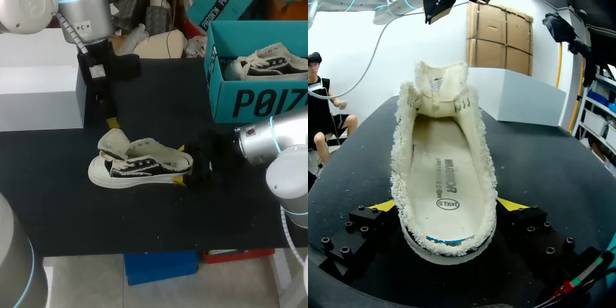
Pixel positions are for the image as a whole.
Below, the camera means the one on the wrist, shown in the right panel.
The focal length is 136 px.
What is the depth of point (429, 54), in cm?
113.4
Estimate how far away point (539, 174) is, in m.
0.172
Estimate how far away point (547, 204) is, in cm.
12.7
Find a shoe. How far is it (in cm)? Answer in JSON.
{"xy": [400, 174], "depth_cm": 8.8}
